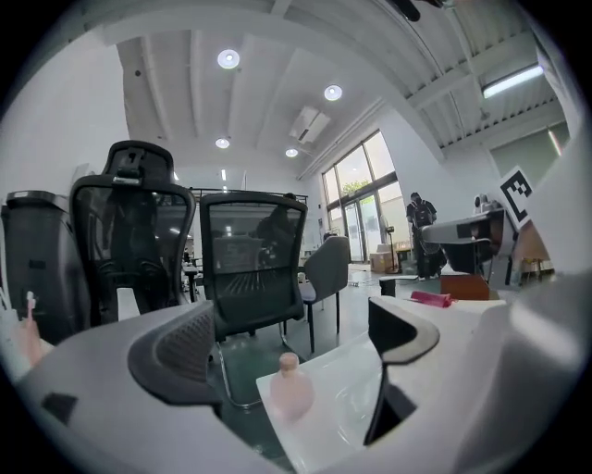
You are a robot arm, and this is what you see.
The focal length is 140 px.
Which of these is closer to the viewer: the point at (240, 248) or the point at (377, 191)? Answer: The point at (240, 248).
Is the point at (357, 242) less than 7.1 m away from where the picture was taken? Answer yes or no. Answer: Yes.
Please report the distance between the lens and the point at (342, 318). Use meters. Answer: Roughly 1.24 m.
Say the depth of the point at (365, 152). Use meters. Answer: Roughly 4.25 m.
How much more distant than the point at (403, 145) is the point at (268, 167)? Use meters. Answer: Roughly 3.67 m.
